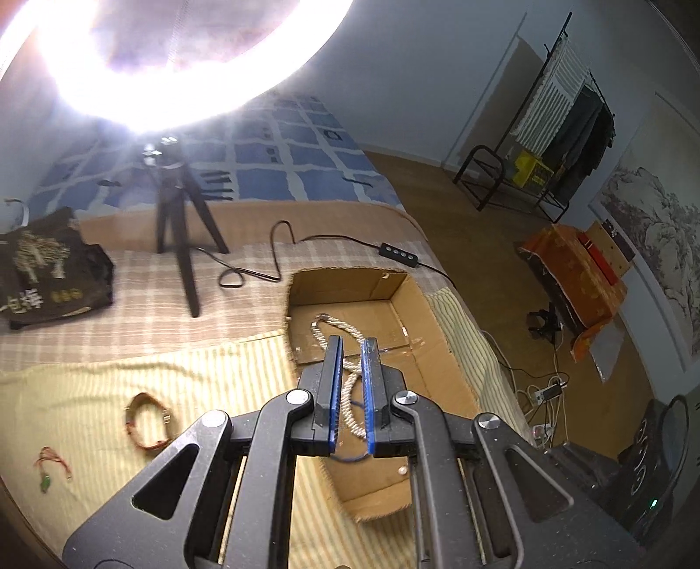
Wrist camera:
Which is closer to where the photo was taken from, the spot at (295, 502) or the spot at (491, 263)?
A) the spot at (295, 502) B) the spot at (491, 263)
A)
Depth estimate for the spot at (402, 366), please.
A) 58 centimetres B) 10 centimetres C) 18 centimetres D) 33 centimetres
D)
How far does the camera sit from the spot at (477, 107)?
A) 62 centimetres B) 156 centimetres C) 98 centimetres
B)
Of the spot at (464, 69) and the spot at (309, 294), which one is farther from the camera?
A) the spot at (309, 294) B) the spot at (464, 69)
B)
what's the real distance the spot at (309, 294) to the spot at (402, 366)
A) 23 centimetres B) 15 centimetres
B)
